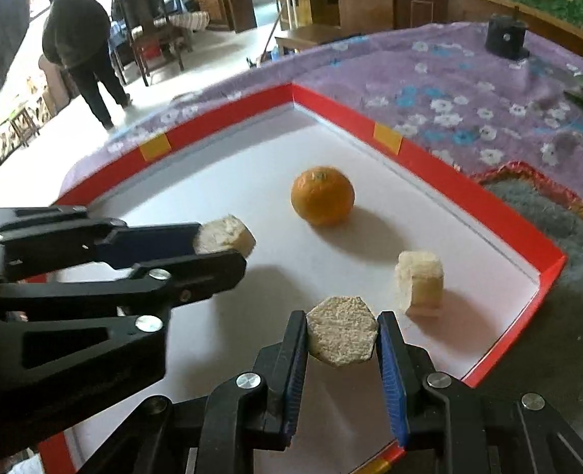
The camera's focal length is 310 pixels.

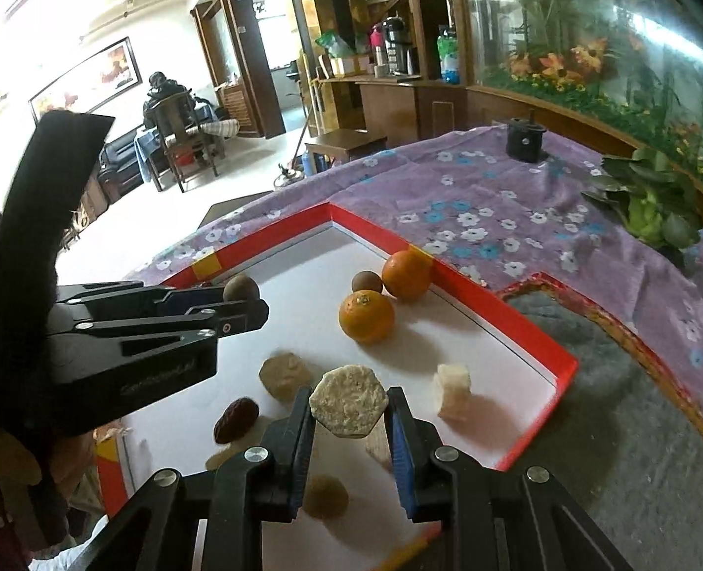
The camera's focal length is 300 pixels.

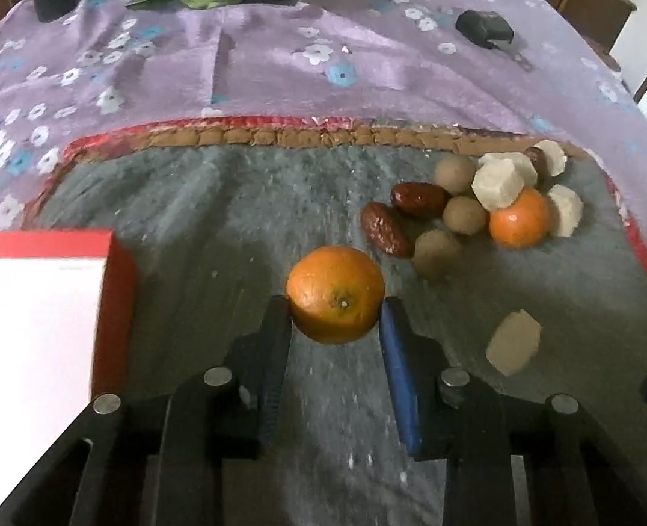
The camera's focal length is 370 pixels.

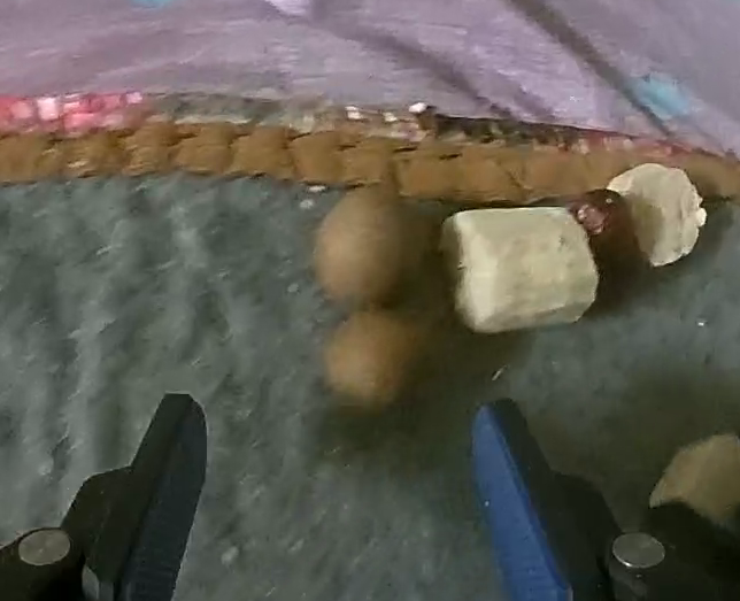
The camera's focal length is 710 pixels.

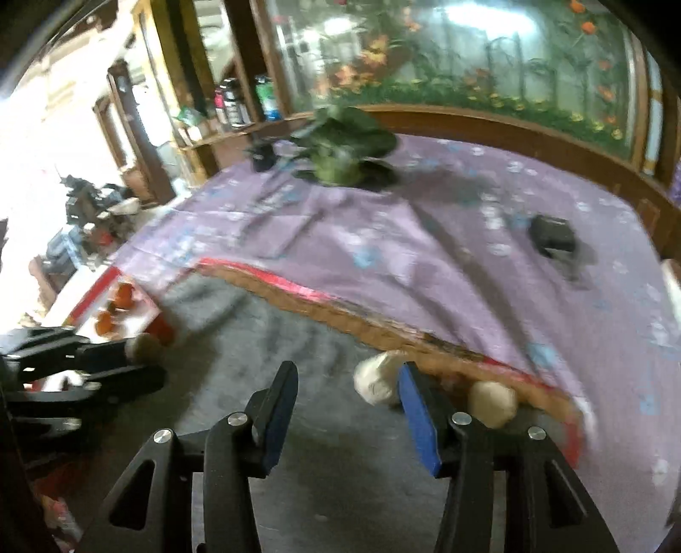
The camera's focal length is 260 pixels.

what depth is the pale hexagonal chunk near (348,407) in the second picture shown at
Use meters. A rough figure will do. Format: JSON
{"result_m": 0.10}
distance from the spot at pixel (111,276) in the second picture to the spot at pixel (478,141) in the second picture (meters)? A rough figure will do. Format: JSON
{"result_m": 2.37}
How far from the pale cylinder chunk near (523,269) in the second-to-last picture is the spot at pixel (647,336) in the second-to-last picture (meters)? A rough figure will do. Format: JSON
{"result_m": 0.05}
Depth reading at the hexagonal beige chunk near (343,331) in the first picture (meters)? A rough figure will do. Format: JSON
{"result_m": 0.11}
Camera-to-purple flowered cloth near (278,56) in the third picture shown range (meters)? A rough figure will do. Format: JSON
{"result_m": 0.25}
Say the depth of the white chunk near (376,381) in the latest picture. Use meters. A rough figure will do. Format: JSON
{"result_m": 0.13}
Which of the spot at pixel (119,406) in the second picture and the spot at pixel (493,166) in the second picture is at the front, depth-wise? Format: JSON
{"result": "spot at pixel (119,406) in the second picture"}
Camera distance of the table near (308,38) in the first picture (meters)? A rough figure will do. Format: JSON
{"result_m": 1.22}
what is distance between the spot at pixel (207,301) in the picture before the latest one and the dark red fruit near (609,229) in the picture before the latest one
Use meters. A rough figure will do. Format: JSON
{"result_m": 0.09}
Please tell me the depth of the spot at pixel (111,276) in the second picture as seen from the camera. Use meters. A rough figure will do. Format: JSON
{"result_m": 1.75}
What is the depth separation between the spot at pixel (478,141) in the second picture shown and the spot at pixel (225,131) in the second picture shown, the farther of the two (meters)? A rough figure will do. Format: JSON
{"result_m": 2.16}
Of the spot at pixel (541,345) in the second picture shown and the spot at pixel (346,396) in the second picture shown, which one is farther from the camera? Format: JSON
{"result": "spot at pixel (541,345) in the second picture shown"}
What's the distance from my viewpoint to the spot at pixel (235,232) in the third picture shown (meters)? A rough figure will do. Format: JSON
{"result_m": 0.18}
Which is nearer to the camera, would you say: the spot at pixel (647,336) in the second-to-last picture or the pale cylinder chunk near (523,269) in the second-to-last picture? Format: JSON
{"result": "pale cylinder chunk near (523,269) in the second-to-last picture"}
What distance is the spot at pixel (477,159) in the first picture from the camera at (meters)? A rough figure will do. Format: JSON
{"result_m": 0.20}
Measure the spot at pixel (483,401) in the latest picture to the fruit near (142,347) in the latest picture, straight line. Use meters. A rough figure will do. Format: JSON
{"result_m": 0.19}
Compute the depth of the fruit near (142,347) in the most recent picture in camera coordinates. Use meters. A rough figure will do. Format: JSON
{"result_m": 0.12}
